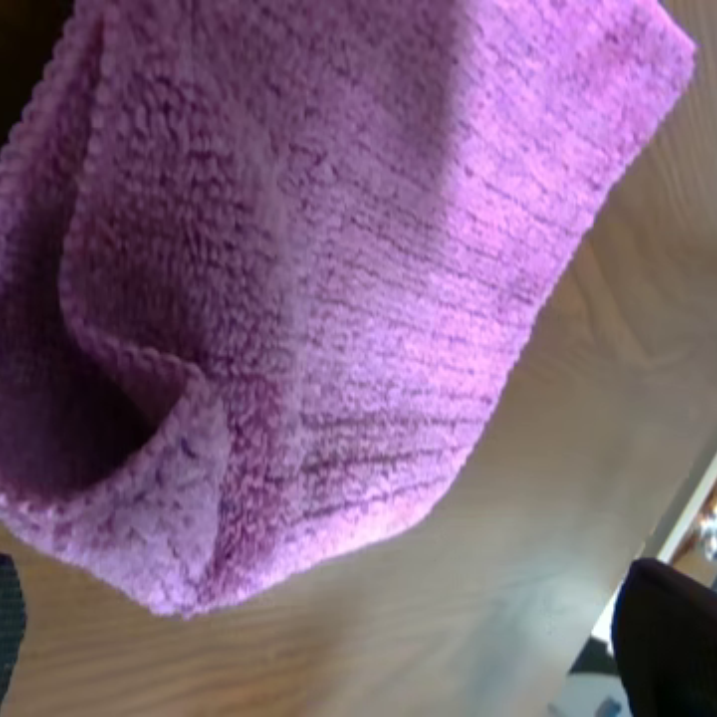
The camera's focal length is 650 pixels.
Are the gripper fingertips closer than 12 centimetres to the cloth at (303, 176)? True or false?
True
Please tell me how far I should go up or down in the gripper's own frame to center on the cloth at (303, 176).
5.3 centimetres up
